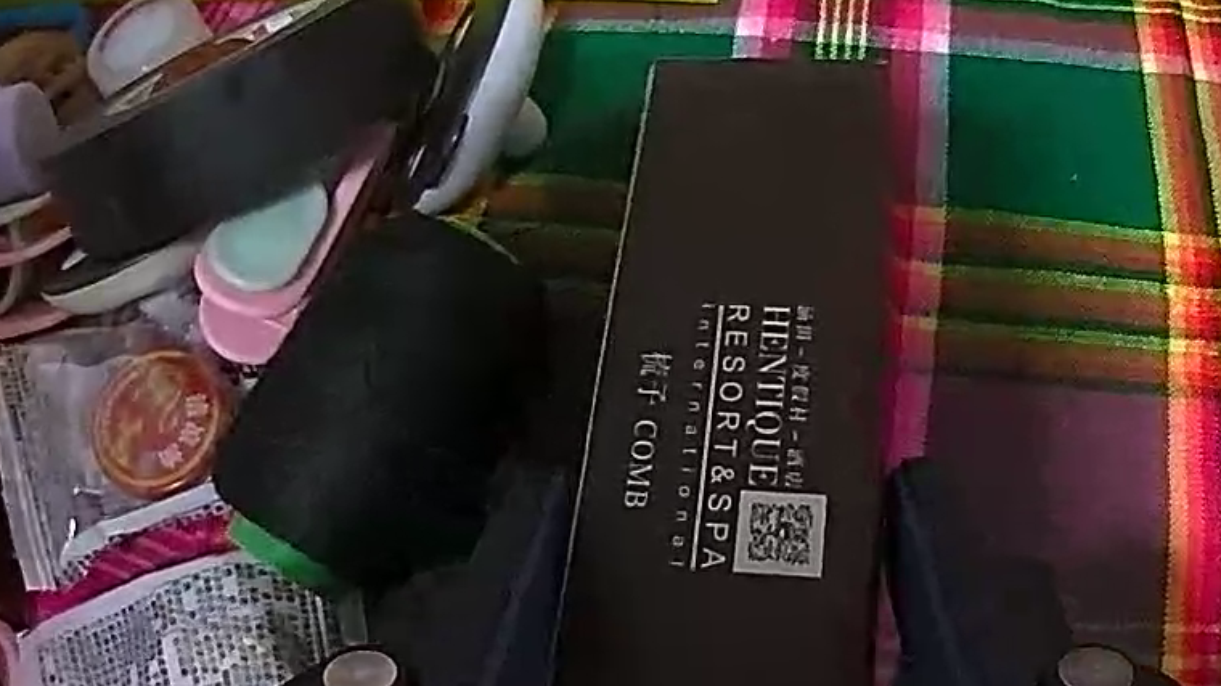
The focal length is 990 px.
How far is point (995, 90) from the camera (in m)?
0.172
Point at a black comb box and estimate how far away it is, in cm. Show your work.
Pixel: (733, 474)
Opposite edges: (578, 480), (881, 511)
Apparent size = sqrt((881 - 578)^2 + (511 - 480)^2) = 305 px
Physical size ≈ 3.6 cm
Distance from the camera = focal length * physical size / apparent size = 990 * 3.6 / 305 = 11.7 cm
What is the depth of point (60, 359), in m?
0.137
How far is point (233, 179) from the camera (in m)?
0.125
